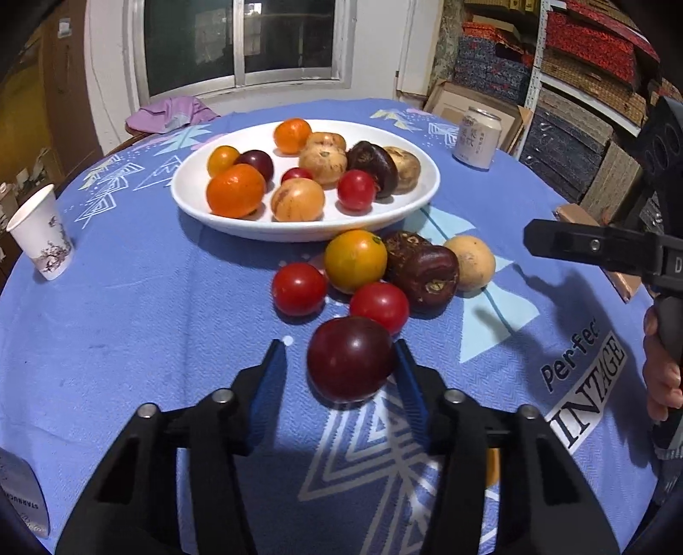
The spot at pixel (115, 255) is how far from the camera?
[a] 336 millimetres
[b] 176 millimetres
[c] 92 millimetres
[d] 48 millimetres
b
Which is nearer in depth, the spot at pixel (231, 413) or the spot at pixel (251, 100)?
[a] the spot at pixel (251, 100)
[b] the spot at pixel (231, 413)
b
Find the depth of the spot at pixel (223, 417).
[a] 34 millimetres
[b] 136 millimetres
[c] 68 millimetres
c
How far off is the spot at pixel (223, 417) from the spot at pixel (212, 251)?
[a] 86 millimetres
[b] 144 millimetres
b
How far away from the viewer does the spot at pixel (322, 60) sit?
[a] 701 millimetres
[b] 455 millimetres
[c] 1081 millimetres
c
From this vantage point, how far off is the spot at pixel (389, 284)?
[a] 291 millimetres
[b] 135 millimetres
b
